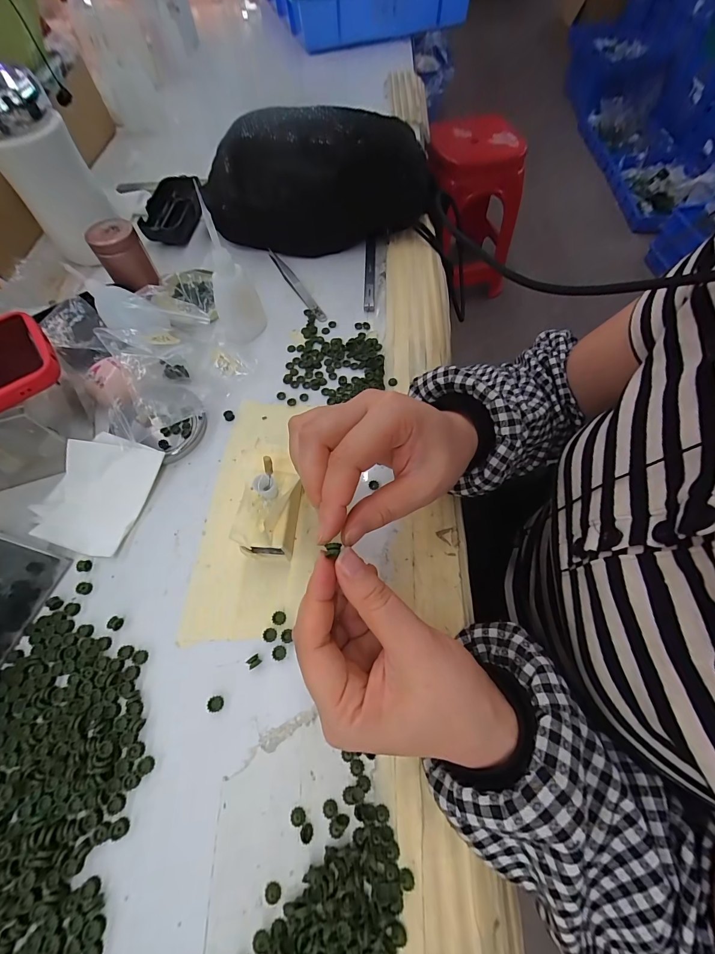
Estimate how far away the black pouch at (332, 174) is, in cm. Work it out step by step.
Edges: (202, 188), (435, 188)
Actual size parallel to the image plane ~ 25.6 cm
Size in the image = 435 - 202 = 233 px
Focal length ~ 350 px
Depth = focal length * actual size / size in the image = 350 * 25.6 / 233 = 38.5 cm
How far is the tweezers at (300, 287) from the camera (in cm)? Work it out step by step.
Edges: (269, 250), (324, 321)
Actual size parallel to the image plane ~ 10.0 cm
Size in the image = sqrt((324 - 269)**2 + (321 - 250)**2) = 90 px
Depth = focal length * actual size / size in the image = 350 * 10.0 / 90 = 38.9 cm
